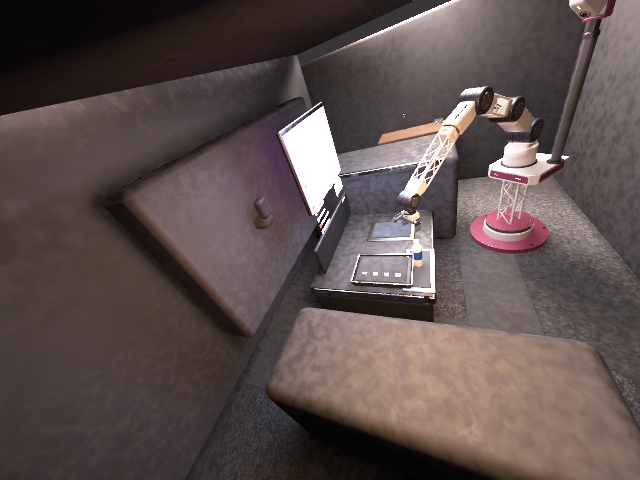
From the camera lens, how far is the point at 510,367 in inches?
30.74

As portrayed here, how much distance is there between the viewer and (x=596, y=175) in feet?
5.986

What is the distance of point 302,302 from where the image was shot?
7.268 ft

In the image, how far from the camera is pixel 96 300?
41.30 inches

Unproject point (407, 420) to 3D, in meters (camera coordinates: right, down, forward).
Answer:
(0.291, 0.599, 0.757)

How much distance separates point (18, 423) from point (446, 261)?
8.608 ft

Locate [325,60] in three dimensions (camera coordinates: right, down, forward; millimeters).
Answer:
(64, -2086, 2649)

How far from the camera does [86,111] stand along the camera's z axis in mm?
1036

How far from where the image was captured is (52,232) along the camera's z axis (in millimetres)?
934

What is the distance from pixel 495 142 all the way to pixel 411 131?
95.4 cm

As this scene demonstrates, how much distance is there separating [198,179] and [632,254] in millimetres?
2752

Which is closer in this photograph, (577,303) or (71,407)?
(71,407)

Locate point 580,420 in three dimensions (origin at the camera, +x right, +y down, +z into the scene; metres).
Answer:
(0.733, 0.508, 0.641)

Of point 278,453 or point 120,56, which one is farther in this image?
point 278,453

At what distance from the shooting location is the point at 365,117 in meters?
2.898

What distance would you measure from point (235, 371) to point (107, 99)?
6.084 feet

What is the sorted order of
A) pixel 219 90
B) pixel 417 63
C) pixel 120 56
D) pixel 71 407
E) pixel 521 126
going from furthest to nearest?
pixel 417 63, pixel 219 90, pixel 521 126, pixel 71 407, pixel 120 56

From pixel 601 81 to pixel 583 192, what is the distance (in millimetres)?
847

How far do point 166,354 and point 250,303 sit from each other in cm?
52.6

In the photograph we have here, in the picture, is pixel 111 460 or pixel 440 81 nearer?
pixel 111 460

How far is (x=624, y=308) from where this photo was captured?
1.390m

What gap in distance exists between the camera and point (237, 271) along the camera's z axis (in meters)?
1.389

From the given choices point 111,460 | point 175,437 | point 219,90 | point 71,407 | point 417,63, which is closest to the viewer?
point 71,407
